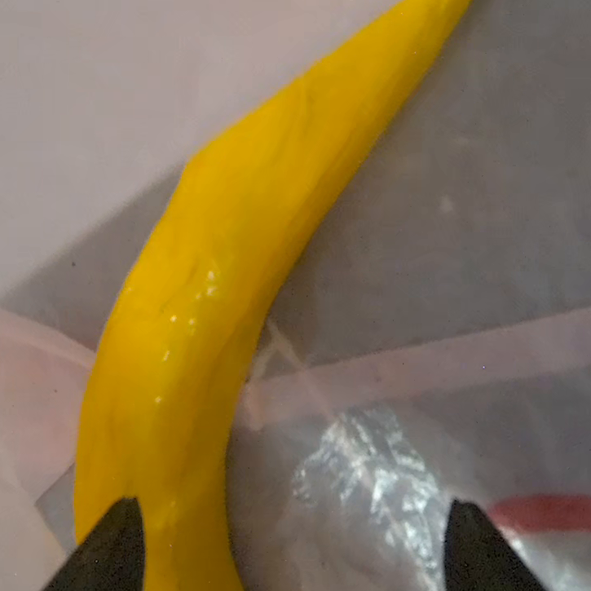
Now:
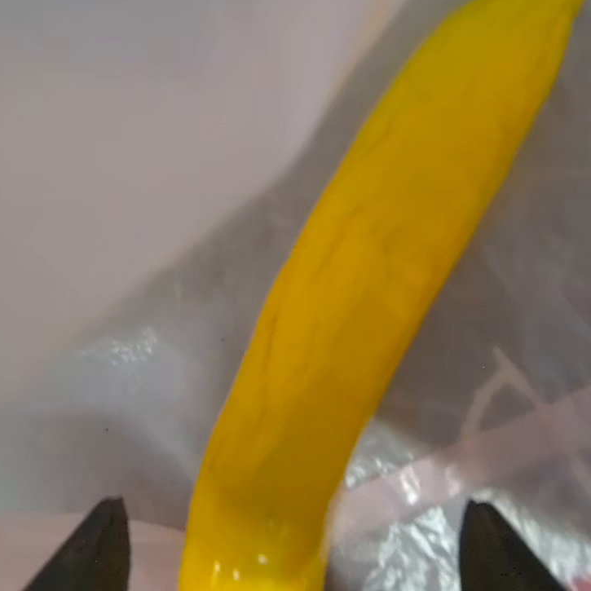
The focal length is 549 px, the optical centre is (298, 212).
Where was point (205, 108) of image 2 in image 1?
[41, 111]
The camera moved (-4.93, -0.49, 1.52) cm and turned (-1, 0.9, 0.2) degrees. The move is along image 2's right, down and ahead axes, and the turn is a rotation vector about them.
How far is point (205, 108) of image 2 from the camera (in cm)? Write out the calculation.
In image 1: (41, 111)
Lens distortion: small, but non-square pixels can throw off triangulation
Depth: about 13.2 cm
